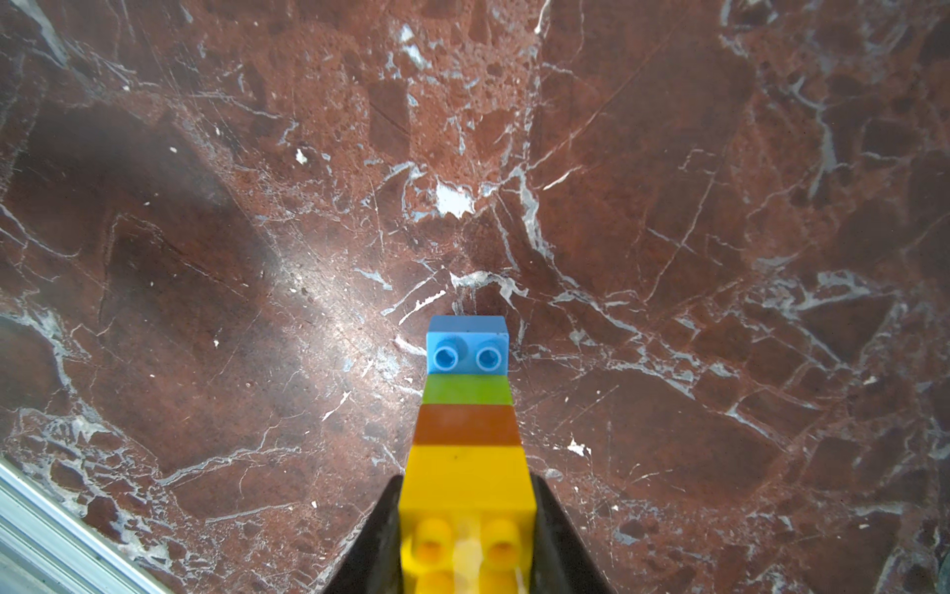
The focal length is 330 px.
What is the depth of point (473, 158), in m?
0.164
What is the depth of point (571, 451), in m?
0.209
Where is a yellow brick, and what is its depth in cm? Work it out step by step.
Location: (466, 498)
Opposite edges: (400, 519), (534, 519)
Size in the image = 534 - 400 = 134 px
Actual size ~ 3.1 cm
Depth = focal length * actual size / size in the image = 330 * 3.1 / 134 = 7.6 cm
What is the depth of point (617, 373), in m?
0.193
